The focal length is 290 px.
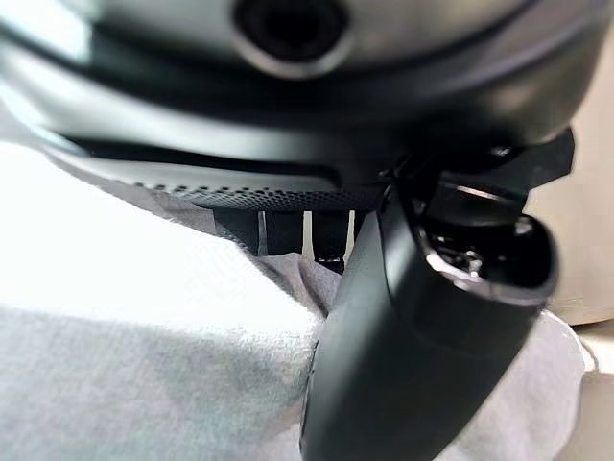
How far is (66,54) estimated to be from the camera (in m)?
0.05

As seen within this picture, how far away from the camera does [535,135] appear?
2.40 inches

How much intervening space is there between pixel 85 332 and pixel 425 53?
0.421 feet

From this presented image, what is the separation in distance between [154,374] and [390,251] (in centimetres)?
9.4

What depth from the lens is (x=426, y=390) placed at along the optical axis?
7.0 centimetres

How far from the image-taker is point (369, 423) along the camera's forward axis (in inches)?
3.36

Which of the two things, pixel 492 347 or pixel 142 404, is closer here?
pixel 492 347

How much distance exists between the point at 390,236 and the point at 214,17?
0.171ft

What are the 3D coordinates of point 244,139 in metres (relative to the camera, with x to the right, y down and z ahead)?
(-0.016, -0.021, 0.059)

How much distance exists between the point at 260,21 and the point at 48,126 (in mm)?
51

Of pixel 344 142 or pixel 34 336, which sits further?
pixel 34 336

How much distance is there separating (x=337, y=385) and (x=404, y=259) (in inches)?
1.87

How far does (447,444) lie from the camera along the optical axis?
93 mm

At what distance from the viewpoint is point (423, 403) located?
72 millimetres

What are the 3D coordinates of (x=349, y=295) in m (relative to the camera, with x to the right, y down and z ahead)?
(0.008, 0.016, 0.086)

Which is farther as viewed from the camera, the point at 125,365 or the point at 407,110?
the point at 125,365

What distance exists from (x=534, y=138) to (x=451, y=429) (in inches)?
3.16

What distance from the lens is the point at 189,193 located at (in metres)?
0.09

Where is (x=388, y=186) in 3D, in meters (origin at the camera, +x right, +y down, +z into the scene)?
(0.017, -0.014, 0.074)

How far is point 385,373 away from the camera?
0.07 metres

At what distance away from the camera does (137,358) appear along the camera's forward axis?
10.2 cm
